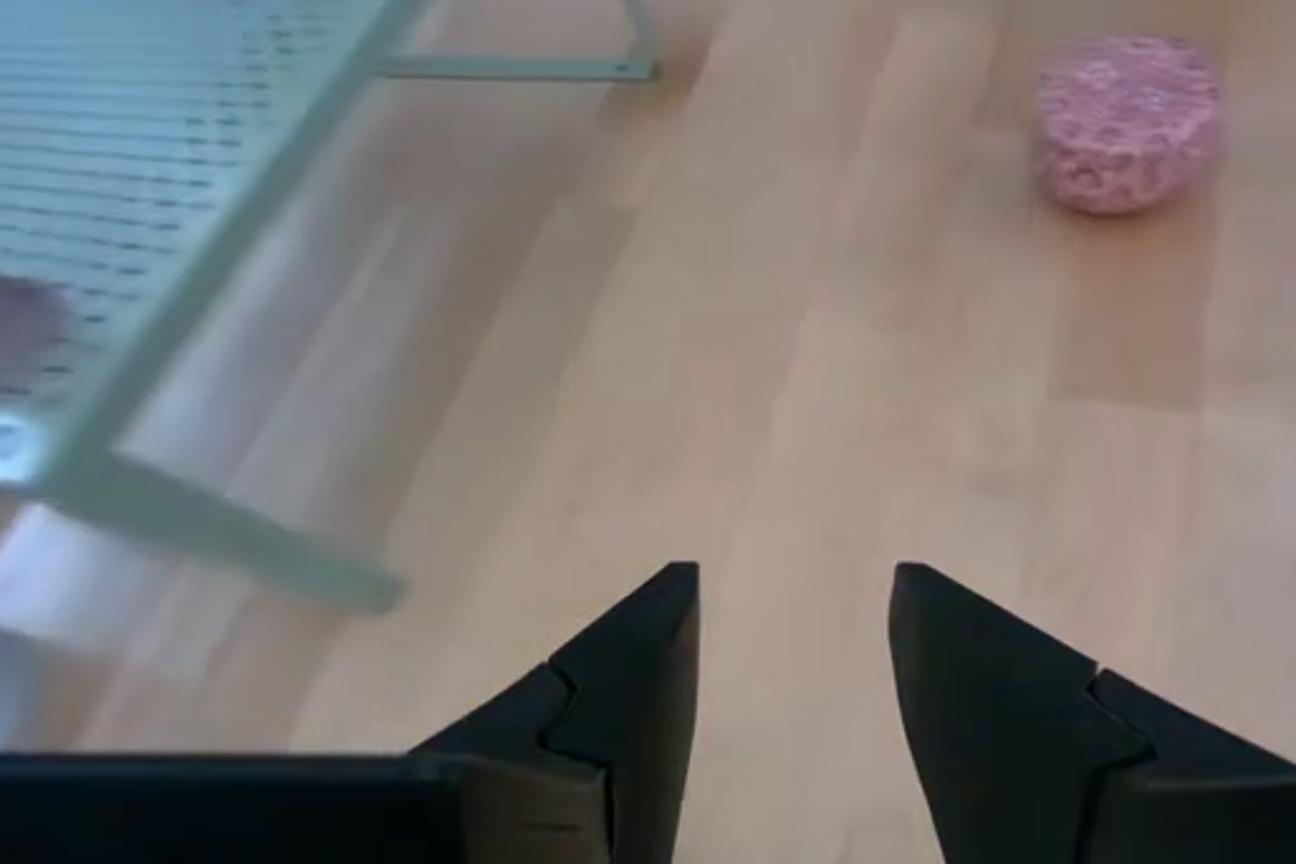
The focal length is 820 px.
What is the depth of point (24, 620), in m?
0.356
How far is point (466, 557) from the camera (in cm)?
31.6
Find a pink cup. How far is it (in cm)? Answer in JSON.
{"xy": [1125, 120], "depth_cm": 28.7}
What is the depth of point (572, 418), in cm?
33.5
